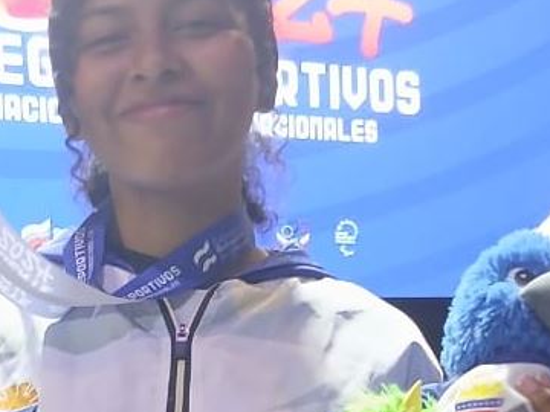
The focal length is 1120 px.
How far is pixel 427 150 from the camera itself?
242 centimetres

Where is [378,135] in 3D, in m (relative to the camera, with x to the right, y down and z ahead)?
(0.21, -0.15, 2.34)

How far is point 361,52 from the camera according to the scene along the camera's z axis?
2.33 meters

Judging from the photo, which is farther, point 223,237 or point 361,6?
point 361,6

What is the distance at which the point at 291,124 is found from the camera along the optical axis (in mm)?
2195

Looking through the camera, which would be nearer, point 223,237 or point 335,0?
point 223,237

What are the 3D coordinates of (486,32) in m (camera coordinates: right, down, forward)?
(0.46, -0.38, 2.55)

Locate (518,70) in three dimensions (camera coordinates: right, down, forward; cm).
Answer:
(54, -30, 262)

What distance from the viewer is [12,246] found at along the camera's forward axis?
0.83m

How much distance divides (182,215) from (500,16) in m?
1.84

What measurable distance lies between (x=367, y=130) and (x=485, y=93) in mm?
361

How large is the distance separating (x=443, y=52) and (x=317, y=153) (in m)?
0.42

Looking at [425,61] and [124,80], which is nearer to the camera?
[124,80]

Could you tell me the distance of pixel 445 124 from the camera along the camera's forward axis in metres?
2.46

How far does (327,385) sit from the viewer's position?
86 cm

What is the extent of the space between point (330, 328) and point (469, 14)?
177cm

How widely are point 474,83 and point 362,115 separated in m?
0.34

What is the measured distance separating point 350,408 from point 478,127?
1840mm

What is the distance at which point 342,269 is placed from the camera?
89.4 inches

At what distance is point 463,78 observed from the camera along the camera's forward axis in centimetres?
250

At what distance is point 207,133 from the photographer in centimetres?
86
